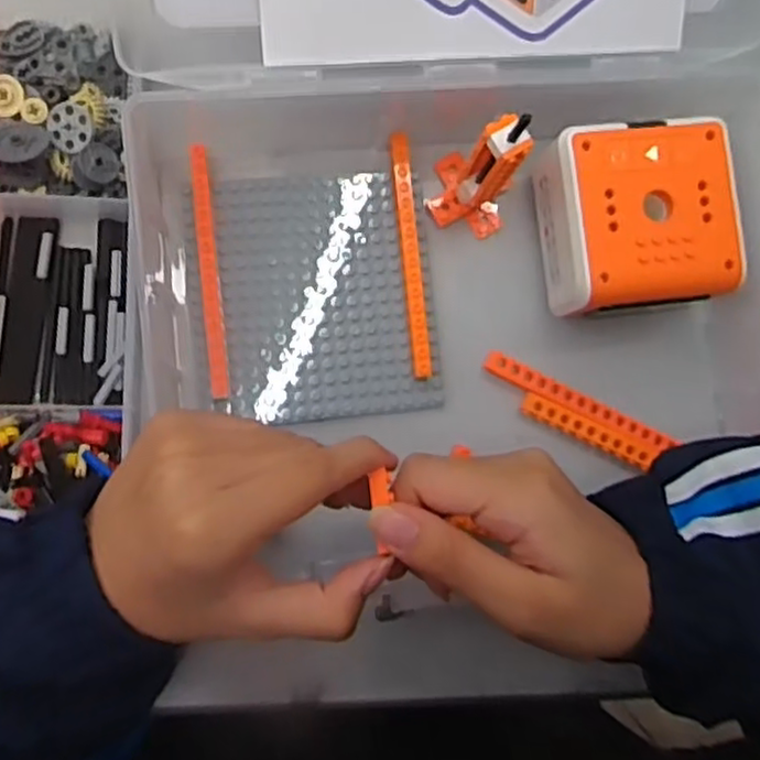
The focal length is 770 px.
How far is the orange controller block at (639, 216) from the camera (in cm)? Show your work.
Endpoints: (536, 221), (738, 196)
Physical span ~ 10.4 cm
Span in pixels = sqrt((738 - 536)**2 + (221 - 196)**2) = 204 px
Depth = focal length * physical span / span in pixels = 770 * 10.4 / 204 = 39.3 cm
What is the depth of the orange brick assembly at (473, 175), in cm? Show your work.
Endpoints: (528, 113), (477, 238)
Physical span ~ 6.6 cm
Span in pixels = sqrt((528 - 477)**2 + (238 - 113)**2) = 135 px
Depth = focal length * physical span / span in pixels = 770 * 6.6 / 135 = 37.6 cm
